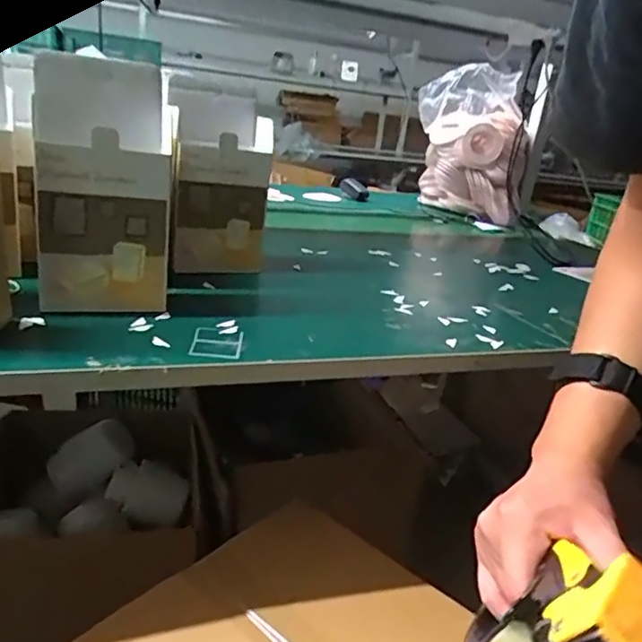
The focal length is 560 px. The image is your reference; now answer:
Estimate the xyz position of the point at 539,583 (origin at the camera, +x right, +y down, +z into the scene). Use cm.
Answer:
(12.2, 14.6, 31.1)

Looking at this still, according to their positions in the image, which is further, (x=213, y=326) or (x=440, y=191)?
(x=440, y=191)

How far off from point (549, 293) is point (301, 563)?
0.836m

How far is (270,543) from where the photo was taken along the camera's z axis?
0.621 m

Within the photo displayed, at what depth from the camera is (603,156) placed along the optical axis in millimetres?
353

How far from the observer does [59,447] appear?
107.3 cm

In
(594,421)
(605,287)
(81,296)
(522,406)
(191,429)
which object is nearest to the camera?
(594,421)

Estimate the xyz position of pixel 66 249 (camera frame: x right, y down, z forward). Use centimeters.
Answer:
(-23.7, -6.7, 52.1)

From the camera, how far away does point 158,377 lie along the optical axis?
462mm

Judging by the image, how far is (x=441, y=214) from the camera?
143.2 centimetres

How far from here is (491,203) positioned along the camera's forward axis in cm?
137.7

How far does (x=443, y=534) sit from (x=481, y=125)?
1016 millimetres

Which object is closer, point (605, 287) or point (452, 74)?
point (605, 287)

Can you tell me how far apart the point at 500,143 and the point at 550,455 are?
1.167 meters

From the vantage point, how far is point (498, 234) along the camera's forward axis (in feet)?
4.514

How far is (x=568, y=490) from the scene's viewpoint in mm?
349

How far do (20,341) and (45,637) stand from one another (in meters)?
0.573

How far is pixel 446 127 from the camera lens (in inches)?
56.50

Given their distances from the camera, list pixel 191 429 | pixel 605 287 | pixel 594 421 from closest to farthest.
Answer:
pixel 594 421, pixel 605 287, pixel 191 429

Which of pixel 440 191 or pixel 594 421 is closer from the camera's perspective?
pixel 594 421

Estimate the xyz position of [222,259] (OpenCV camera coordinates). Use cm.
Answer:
(-12.8, -8.0, 72.7)

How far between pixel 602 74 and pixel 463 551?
121.7 centimetres

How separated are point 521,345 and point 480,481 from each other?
3.022ft
